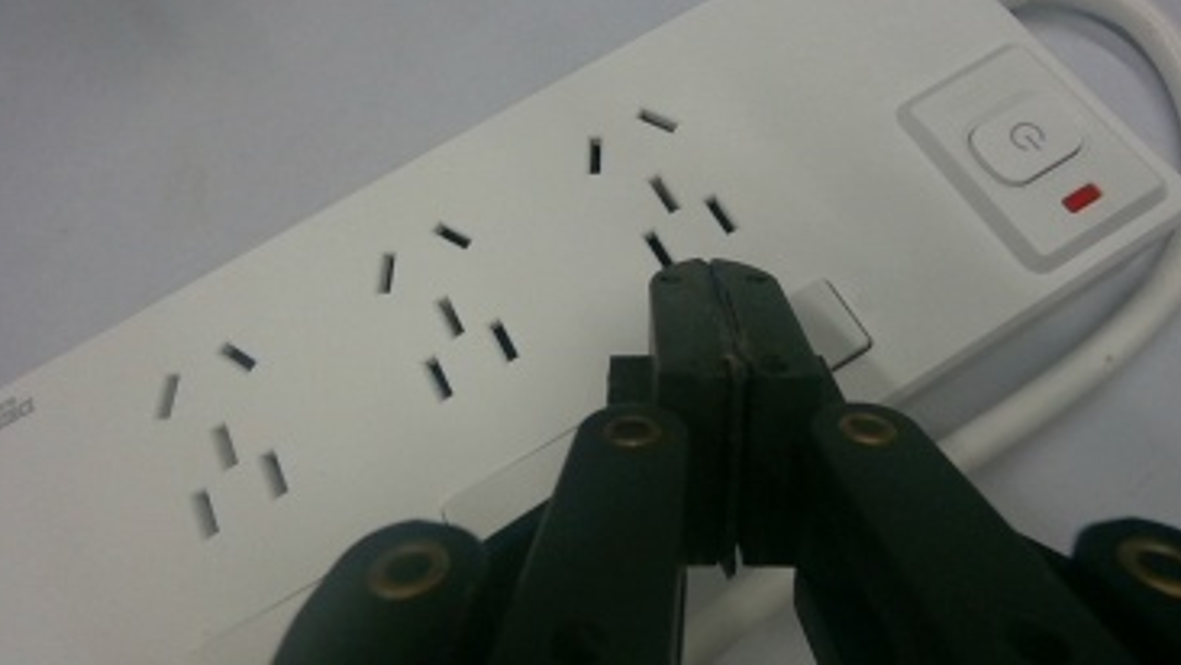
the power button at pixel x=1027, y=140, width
roughly 0.013 meters
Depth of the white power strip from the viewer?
roughly 0.128 meters
